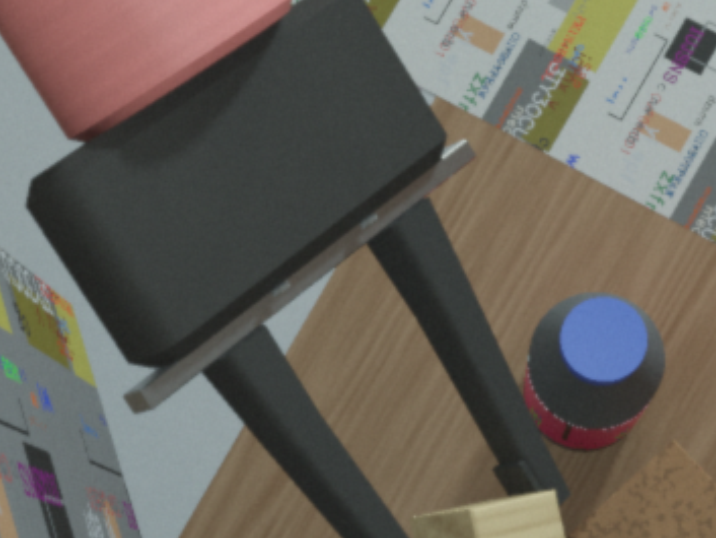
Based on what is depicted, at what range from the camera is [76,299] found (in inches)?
34.22

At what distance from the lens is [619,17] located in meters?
0.88

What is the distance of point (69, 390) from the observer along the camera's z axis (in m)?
0.79

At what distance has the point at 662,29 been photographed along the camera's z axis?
34.39 inches

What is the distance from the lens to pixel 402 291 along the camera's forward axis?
0.52 m

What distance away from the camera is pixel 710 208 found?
0.86 meters

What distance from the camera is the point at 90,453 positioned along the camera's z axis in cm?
78.6

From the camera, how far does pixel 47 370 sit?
0.75 m

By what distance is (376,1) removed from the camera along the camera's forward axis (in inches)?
34.84
